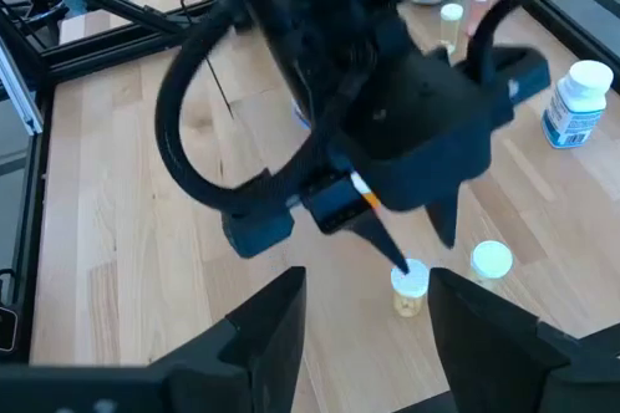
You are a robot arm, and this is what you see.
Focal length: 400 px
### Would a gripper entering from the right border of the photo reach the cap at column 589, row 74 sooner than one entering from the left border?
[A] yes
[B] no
[A] yes

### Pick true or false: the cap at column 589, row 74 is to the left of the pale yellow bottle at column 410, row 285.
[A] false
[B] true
[A] false

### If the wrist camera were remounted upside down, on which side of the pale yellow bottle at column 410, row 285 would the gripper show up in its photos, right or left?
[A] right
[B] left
[A] right

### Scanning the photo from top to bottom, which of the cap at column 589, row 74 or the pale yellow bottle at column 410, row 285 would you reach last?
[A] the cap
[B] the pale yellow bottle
[B] the pale yellow bottle

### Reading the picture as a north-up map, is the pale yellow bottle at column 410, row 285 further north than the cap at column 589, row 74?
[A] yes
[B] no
[B] no

